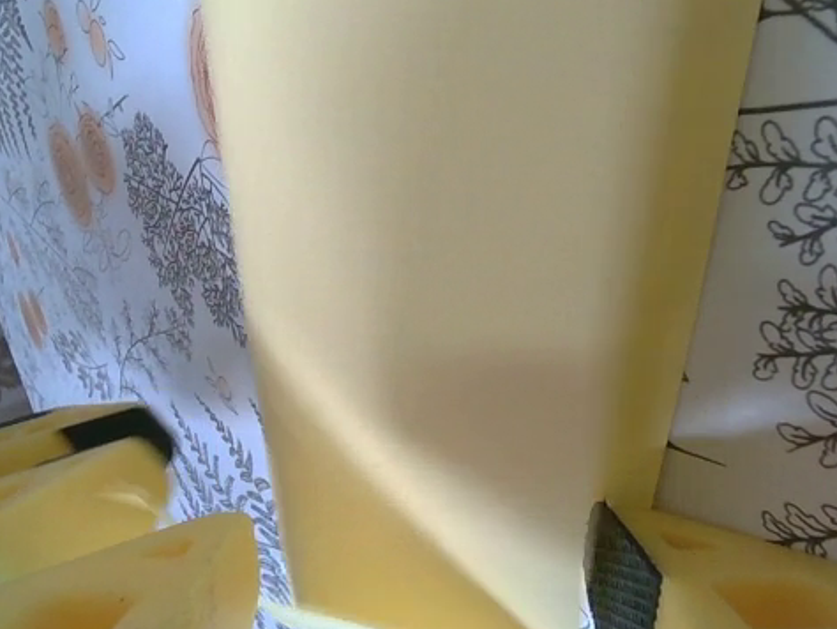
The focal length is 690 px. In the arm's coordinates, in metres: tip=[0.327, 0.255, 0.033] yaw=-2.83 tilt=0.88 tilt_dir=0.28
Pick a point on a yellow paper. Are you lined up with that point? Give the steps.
Yellow paper: pixel (477, 57)
Spot straight below the gripper: (508, 488)
Error right in the picture ≈ -0.008 m
Error up in the picture ≈ 0.060 m
Picture right, in the arm's axes = (cos(yaw), sin(yaw)) = (cos(-2.83), sin(-2.83)) = (-0.952, -0.307)
Picture up, in the arm's axes = (-sin(yaw), cos(yaw)) = (0.307, -0.952)
Move = error right · picture right + error up · picture up = -0.008 · (-0.952, -0.307) + 0.060 · (0.307, -0.952) = (0.026, -0.055) m
New position = tip + move = (0.327, 0.255) + (0.026, -0.055) = (0.353, 0.200) m
Distance to move = √(0.026² + (-0.055)²) = 0.061 m
Lined up (within 0.02 m)? 0.061 ≥ 0.02, so no
